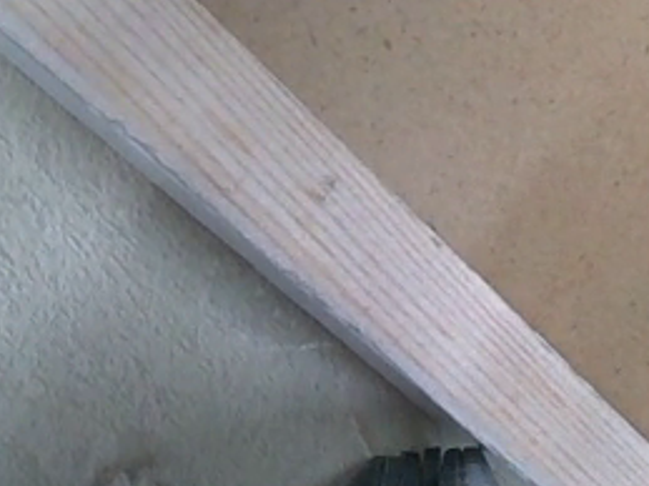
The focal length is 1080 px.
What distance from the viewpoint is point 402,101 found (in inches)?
5.24

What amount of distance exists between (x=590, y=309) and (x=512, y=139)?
28mm

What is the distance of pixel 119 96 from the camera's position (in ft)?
0.381

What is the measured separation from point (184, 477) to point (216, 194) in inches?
1.56

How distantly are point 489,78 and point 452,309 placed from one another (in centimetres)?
3.0

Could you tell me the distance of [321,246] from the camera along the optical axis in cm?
12.6

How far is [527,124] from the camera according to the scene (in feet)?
0.459

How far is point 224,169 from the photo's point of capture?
0.396 feet

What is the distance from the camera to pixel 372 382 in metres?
0.146

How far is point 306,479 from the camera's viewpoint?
14.5 centimetres

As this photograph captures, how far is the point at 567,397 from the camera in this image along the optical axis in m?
0.142

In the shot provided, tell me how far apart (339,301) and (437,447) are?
0.104 feet

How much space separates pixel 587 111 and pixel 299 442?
0.193 ft

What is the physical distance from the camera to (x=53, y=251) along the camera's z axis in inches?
5.06

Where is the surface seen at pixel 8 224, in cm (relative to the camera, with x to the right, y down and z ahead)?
(-3.4, -0.2, 12.6)

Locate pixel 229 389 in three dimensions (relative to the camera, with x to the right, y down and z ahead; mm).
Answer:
(-12, 19, 139)

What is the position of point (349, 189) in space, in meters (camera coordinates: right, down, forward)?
(0.003, -0.006, 0.126)
